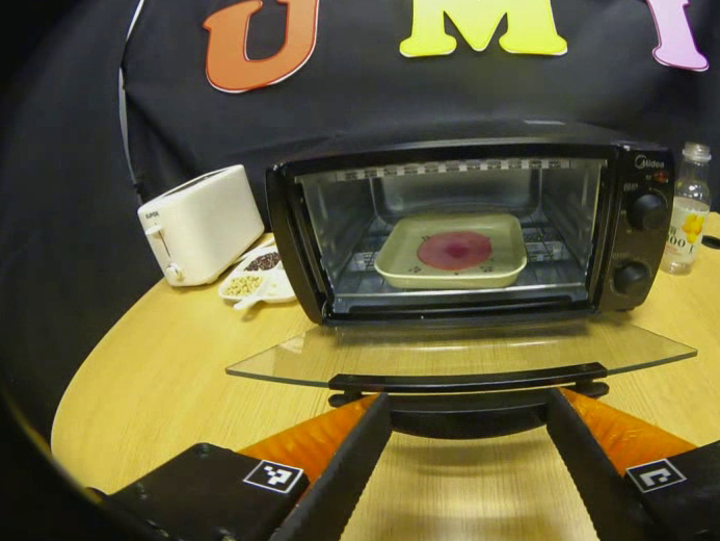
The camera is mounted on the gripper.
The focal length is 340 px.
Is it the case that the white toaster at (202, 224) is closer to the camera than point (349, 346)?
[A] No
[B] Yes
[A]
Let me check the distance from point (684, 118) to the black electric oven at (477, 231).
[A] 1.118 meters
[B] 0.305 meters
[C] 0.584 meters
[C]
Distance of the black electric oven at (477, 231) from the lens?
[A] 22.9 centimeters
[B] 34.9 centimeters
[B]
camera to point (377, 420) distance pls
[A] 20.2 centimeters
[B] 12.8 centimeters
[B]
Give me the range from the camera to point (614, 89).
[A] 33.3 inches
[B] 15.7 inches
[B]
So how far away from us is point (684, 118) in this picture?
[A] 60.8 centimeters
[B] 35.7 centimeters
[B]
